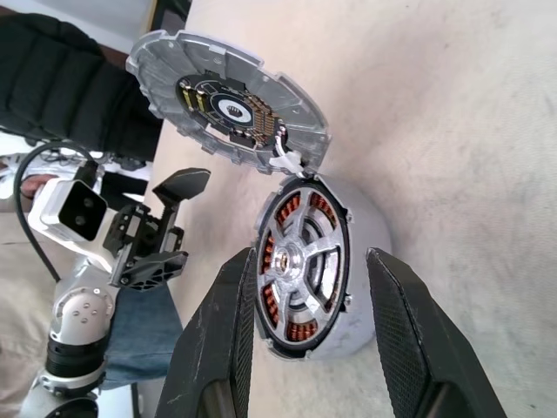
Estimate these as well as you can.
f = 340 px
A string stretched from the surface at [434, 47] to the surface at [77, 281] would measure 34.7 cm.
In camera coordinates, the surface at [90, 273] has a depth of 33.7 cm.
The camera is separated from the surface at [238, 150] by 17.9 cm.
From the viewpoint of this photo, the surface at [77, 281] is 32.9 cm away.
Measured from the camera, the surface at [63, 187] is 26.5 cm away.
